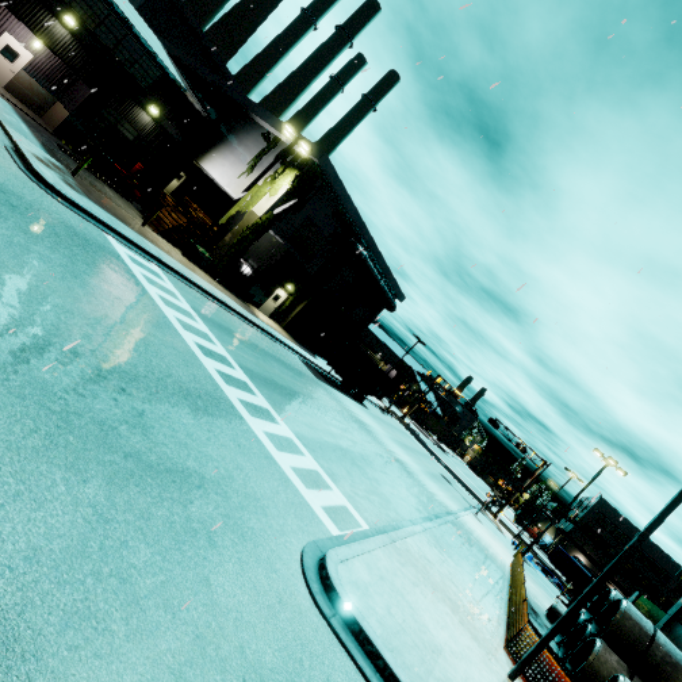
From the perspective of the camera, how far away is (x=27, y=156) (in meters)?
16.6

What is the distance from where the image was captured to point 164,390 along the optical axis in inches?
388

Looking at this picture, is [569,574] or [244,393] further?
[569,574]

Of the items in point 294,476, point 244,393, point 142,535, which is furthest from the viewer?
point 244,393

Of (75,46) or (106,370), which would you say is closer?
(106,370)

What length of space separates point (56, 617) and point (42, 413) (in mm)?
3027

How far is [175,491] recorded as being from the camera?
706 centimetres

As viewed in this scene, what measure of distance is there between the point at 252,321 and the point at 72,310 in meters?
17.4

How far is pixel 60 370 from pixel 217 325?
40.0 ft

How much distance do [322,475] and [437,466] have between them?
3993cm

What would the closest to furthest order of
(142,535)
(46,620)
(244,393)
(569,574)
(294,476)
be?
(46,620), (142,535), (294,476), (244,393), (569,574)

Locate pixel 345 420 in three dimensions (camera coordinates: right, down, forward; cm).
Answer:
(36, 471, 2568)

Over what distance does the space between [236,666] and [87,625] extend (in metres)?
1.84

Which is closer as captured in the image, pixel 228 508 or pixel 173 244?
pixel 228 508

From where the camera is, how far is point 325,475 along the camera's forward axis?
13792 mm

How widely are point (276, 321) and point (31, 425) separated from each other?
30.8 metres

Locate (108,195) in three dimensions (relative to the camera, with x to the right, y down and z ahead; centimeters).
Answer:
(-1254, -791, 2459)

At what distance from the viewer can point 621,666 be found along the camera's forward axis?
14947 mm

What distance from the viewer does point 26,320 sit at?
7926 millimetres

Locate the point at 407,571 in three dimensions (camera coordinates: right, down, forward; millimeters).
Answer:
(1827, 6190, 11460)

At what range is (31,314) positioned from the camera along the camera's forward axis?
822 cm

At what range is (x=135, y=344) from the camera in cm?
1077

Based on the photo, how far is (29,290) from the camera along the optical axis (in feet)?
29.2
